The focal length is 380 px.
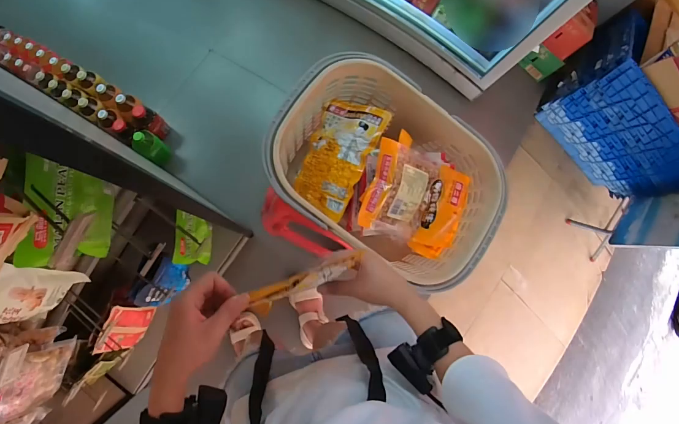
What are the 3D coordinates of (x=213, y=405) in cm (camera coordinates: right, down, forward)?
(-13.2, 20.8, 35.1)

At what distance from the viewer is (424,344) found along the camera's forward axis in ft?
1.359

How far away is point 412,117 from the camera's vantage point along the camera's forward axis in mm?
731

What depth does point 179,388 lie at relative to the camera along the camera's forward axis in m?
0.309

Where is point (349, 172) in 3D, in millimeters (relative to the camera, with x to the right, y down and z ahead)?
(19, -70, 671)

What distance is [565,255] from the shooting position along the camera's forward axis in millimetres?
1674

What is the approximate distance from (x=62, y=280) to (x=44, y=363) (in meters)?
0.157

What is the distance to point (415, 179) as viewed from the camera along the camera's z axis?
26.60 inches

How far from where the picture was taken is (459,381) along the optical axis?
0.343 metres

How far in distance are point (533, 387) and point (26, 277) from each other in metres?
2.106

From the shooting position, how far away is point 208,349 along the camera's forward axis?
321mm

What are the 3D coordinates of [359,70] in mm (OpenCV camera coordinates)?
(45, -263, 670)

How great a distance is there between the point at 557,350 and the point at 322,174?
171.8 centimetres

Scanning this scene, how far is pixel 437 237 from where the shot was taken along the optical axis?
2.442 ft

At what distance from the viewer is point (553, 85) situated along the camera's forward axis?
4.895 feet
